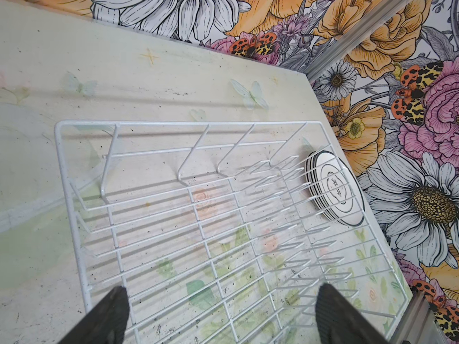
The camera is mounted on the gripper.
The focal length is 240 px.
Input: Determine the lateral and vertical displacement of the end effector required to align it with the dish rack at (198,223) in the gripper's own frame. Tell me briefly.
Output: Move the gripper 3.3cm to the left and 13.3cm down.
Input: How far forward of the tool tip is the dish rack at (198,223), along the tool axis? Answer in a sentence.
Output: The forward distance from the fingertips along the approach axis to the dish rack at (198,223) is 20.7cm.
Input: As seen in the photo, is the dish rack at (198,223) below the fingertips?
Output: No.
